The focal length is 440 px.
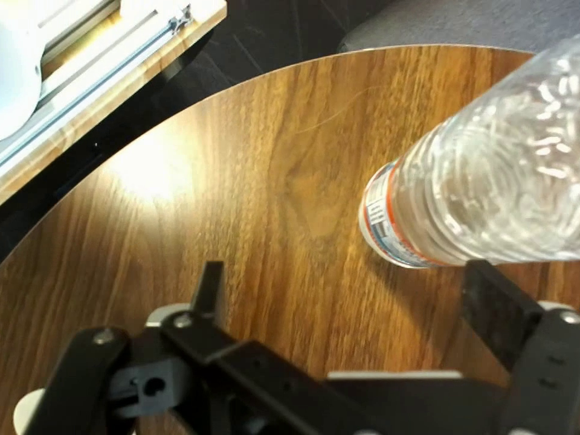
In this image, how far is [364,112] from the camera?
0.309 metres

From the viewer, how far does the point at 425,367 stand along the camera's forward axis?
29.7 centimetres

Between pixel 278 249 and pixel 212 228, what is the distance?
4.6 centimetres

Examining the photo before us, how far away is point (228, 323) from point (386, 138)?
0.165 meters

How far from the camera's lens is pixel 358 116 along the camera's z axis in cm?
30.9

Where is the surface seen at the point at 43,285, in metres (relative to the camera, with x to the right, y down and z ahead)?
(-0.157, 0.043, 0.273)

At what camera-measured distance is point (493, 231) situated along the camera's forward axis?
0.516 ft

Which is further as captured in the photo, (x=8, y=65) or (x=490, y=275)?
(x=8, y=65)

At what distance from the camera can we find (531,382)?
8.9cm

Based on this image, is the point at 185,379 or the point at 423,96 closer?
the point at 185,379

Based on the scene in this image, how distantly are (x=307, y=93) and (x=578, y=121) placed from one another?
20.3 centimetres

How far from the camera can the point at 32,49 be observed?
1.510 feet

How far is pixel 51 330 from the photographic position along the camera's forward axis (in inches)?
10.67

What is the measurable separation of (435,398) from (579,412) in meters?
0.024

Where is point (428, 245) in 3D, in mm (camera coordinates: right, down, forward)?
(59, 12, 194)

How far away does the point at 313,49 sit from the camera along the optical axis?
4.475 feet

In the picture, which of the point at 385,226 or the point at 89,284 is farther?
the point at 89,284
